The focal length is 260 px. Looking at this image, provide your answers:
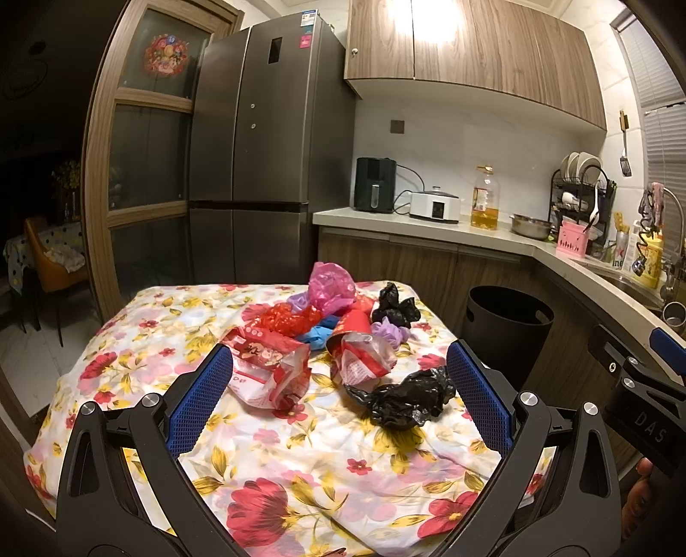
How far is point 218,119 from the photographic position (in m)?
1.01

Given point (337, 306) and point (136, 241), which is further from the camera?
point (136, 241)

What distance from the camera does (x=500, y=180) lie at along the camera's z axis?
1.31 meters

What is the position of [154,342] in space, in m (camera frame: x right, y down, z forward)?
(-0.326, 0.123, 0.363)

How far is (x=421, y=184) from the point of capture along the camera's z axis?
1460mm

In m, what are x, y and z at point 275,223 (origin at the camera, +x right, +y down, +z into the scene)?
(-0.274, -0.211, 1.066)

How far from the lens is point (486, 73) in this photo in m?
0.86

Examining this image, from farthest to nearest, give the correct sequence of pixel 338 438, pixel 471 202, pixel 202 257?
pixel 471 202
pixel 202 257
pixel 338 438

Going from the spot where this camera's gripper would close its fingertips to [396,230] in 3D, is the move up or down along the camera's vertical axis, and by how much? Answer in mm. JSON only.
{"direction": "up", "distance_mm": 209}

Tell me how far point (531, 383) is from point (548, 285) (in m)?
0.37

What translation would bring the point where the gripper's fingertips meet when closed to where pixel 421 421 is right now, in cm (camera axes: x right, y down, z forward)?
(9.3, 13.6, 12.4)

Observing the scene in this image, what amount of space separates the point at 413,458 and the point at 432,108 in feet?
5.58

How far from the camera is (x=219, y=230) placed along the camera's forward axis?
1.18m

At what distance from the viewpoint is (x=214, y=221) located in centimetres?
117.4

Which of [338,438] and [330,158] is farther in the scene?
[330,158]

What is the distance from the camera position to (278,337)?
0.36 meters

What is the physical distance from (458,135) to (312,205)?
1.02 meters

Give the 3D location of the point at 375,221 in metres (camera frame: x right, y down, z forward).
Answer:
(0.145, -0.211, 1.059)

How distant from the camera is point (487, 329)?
45.5 centimetres

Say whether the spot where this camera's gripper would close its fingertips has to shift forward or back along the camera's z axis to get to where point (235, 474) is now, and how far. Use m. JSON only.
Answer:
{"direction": "forward", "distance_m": 0.061}

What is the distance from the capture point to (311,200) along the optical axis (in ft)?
3.61

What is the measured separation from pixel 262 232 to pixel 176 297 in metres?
0.60

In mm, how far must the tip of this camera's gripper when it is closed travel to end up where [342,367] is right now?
223

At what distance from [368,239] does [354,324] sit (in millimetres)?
735

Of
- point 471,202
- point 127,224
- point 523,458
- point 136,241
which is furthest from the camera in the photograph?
point 471,202

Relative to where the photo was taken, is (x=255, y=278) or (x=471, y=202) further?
(x=471, y=202)

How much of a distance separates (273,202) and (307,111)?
0.41 meters
